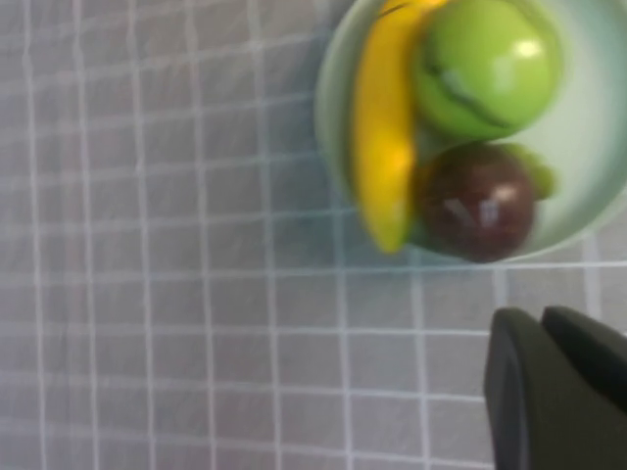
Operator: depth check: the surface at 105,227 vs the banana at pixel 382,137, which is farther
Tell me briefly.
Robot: It's the surface at 105,227.
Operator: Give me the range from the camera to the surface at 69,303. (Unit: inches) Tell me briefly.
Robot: 18.5 inches.
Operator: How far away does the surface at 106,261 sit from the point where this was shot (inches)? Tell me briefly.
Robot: That's 18.0 inches.
